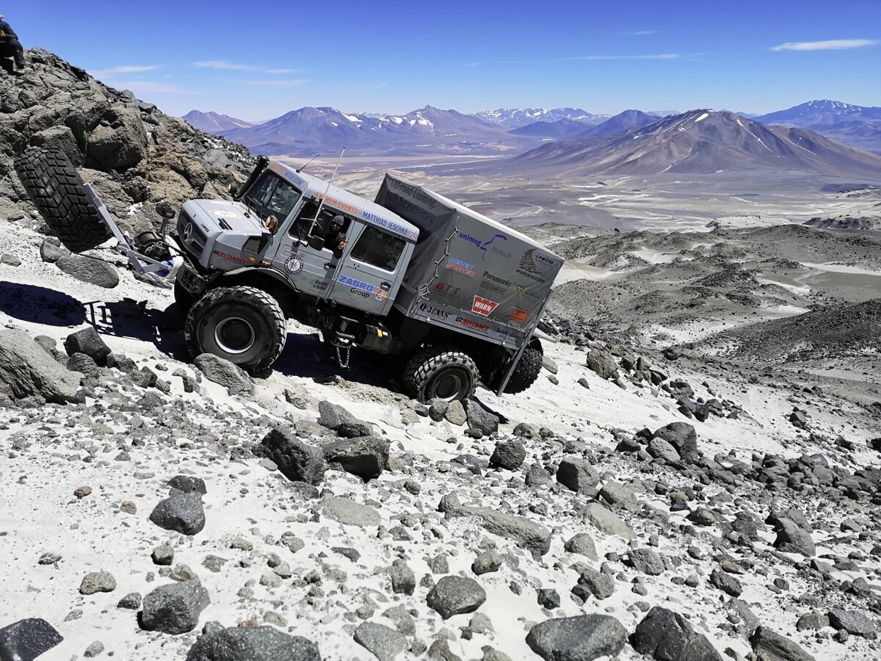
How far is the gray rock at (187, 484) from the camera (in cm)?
519.9
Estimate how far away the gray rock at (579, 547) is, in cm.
604.3
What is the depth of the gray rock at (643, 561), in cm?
608.2
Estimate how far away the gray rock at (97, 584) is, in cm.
404.7
